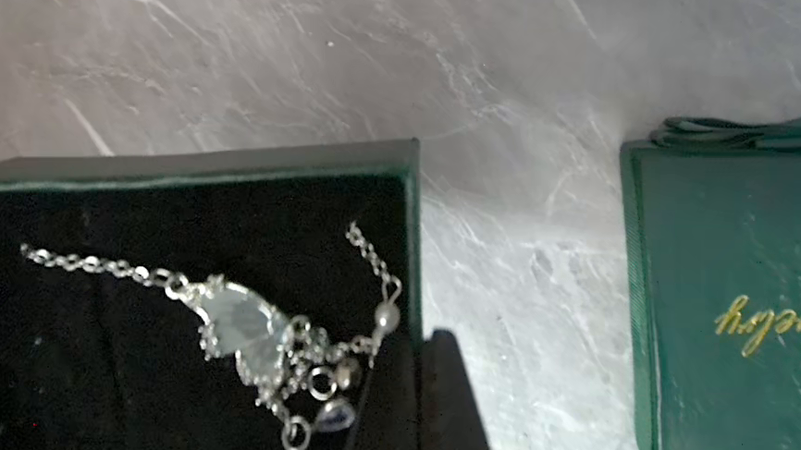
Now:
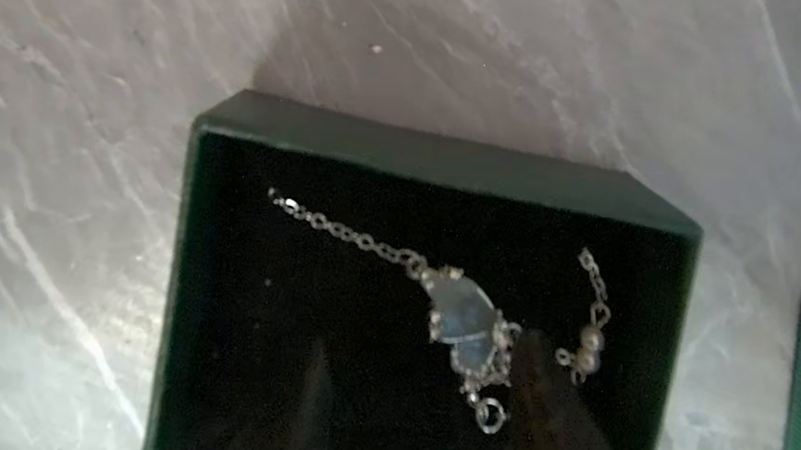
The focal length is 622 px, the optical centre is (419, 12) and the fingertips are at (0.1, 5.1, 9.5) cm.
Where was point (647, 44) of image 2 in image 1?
[488, 10]
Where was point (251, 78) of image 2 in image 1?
[262, 74]
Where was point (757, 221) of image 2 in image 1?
[579, 108]
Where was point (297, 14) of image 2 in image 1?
[284, 33]
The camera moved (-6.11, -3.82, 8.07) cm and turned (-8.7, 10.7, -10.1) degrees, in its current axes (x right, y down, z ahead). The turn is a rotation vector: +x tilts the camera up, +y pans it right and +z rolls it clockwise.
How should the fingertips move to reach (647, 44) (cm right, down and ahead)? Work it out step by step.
In image 1: (488, 10)
Lens distortion: small
Corrected for the turn = (488, 10) rotated by (8.7, -10.7, 10.1) degrees = (380, -83)
Parallax in x = 380 - 647 = -267 px
Pixels from centre = 380 - 419 = -39 px
Depth = (focal length × move right - pixels from centre × move ahead) / parallax = (622 × (-6.11) - (-39) × 8.07) / (-267) = (-3800.42 - (-314.73)) / (-267) = -3485.69 / (-267) = 13.1 cm
Right of the camera = (x - centre x) × depth / focal length = (647 - 419) × 13.1 / 622 = 4.8 cm
Down from the camera = (y - centre y) × depth / focal length = (44 - 12) × 13.1 / 622 = 0.7 cm
From the fingertips = (right, down, depth) - fingertips = (4.8, 0.7, 13.1) - (0.1, 5.1, 9.5) = (4.7, -4.4, 3.6) cm
Between the fingers? no
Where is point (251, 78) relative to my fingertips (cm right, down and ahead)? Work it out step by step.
In image 1: (262, 74)
Lens distortion: small
Corrected for the turn = (262, 74) rotated by (8.7, -10.7, 10.1) degrees = (130, -61)
Parallax in y = -61 - 78 = -139 px
Pixels from centre = -61 - 12 = -73 px
Depth = (focal length × move down - pixels from centre × move ahead) / parallax = (622 × (-3.82) - (-73) × 8.07) / (-139) = (-2376.04 - (-589.11)) / (-139) = -1786.93 / (-139) = 12.9 cm
Right of the camera = (x - centre x) × depth / focal length = (251 - 419) × 12.9 / 622 = -3.5 cm
Down from the camera = (y - centre y) × depth / focal length = (78 - 12) × 12.9 / 622 = 1.4 cm
From the fingertips = (right, down, depth) - fingertips = (-3.5, 1.4, 12.9) - (0.1, 5.1, 9.5) = (-3.6, -3.7, 3.4) cm
Between the fingers? no
